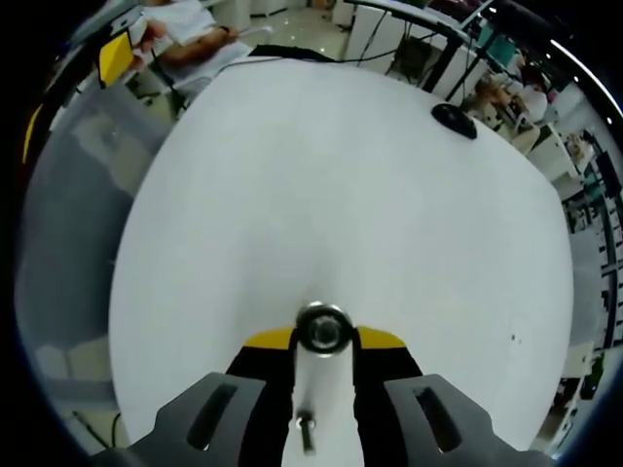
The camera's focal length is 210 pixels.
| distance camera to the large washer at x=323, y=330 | 11.4 cm. |
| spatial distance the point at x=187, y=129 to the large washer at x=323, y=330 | 30.8 cm. |
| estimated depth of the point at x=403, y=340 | 18.2 cm. |
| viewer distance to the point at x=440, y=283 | 20.2 cm. |
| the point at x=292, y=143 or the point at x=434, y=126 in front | The point at x=292, y=143. |
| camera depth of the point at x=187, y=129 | 22.6 cm. |
